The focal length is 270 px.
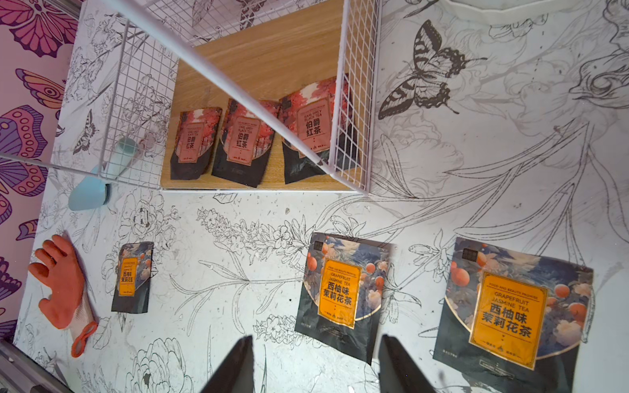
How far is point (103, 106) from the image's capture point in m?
0.512

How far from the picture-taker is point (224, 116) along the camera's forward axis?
1.098 feet

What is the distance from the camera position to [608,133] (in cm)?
18.0

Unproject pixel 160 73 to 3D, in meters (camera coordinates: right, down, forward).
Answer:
(-0.249, -0.185, 0.440)

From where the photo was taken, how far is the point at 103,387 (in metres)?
0.386

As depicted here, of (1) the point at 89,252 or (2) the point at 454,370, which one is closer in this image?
(2) the point at 454,370

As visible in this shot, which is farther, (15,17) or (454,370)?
(15,17)

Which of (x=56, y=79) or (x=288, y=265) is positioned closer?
(x=288, y=265)

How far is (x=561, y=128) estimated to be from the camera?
192mm

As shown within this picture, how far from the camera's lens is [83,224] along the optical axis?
482 mm

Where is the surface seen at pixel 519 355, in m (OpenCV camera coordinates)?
(0.139, 0.100, 0.180)

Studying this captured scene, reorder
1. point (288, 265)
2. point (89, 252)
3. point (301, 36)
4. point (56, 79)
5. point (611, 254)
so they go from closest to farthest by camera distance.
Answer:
point (611, 254)
point (288, 265)
point (301, 36)
point (89, 252)
point (56, 79)

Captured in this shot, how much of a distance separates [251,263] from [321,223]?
9.5 centimetres

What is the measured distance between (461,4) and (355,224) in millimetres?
189

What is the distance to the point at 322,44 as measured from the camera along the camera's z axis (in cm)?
28.4

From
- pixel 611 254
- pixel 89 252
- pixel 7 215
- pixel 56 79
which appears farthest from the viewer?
pixel 56 79

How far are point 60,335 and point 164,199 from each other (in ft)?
1.048

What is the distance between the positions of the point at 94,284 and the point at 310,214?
404 mm

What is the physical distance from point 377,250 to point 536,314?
113mm

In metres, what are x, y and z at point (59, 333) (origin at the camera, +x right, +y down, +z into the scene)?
(-0.441, 0.221, 0.462)

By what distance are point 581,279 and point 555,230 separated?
31mm

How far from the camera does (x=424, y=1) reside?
0.252m

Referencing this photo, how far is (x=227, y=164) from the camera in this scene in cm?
31.6
